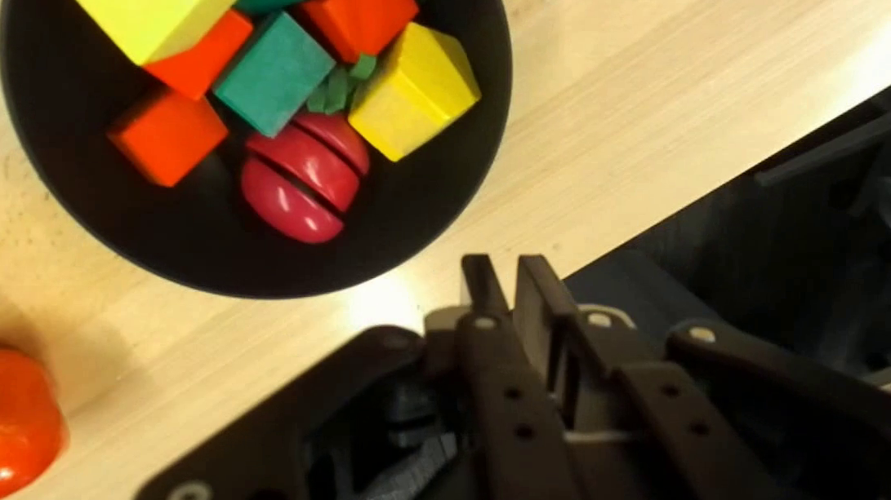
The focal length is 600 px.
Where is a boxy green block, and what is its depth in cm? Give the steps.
Pixel: (271, 77)
Opposite edges: (241, 116), (308, 34)
Size in the image = sqrt((308 - 241)^2 + (116 - 34)^2) = 106 px
True size: about 3.8 cm
Depth = focal length * true size / size in the image = 600 * 3.8 / 106 = 21.5 cm
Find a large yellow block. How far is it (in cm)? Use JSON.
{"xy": [145, 15], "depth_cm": 16.5}
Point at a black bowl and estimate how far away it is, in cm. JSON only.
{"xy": [195, 247], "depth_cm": 23.7}
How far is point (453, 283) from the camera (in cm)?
36.9
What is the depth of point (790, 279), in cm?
174.6
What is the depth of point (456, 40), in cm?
23.1
